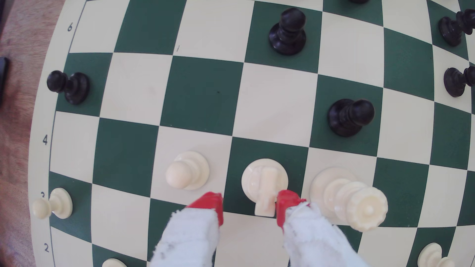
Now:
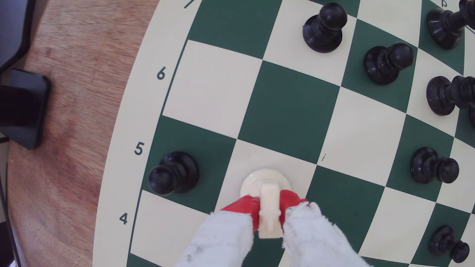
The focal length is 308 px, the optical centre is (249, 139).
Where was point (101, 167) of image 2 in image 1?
[34, 105]
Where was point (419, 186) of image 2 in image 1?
[288, 59]
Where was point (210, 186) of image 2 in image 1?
[97, 93]
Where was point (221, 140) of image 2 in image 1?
[103, 57]
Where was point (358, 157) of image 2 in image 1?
[210, 42]
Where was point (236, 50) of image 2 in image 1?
out of view
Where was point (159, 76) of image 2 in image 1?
[69, 29]
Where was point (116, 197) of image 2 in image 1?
[41, 124]
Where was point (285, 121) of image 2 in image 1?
[146, 31]
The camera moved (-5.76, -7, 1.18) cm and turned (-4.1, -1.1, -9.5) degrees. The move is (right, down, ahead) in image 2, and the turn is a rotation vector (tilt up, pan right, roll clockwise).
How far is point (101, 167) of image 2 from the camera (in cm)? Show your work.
Same point in image 1: (34, 105)
Lens distortion: too large to triangulate
Estimated depth ~ 13.8 cm
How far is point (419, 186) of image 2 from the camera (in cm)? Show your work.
Same point in image 1: (288, 59)
Lens distortion: too large to triangulate
Estimated depth ~ 13.1 cm
